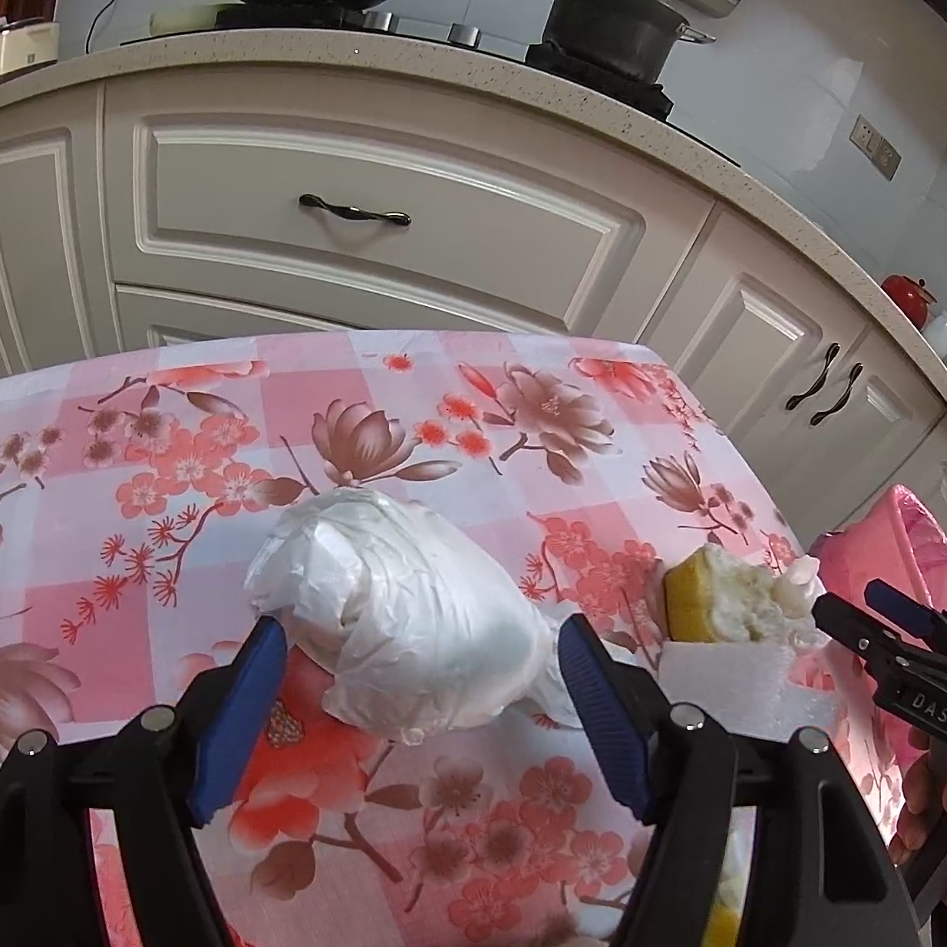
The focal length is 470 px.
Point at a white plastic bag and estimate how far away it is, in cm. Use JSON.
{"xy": [431, 638], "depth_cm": 11.2}
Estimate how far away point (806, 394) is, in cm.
48.7
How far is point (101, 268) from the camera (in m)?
0.531
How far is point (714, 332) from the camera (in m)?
0.484
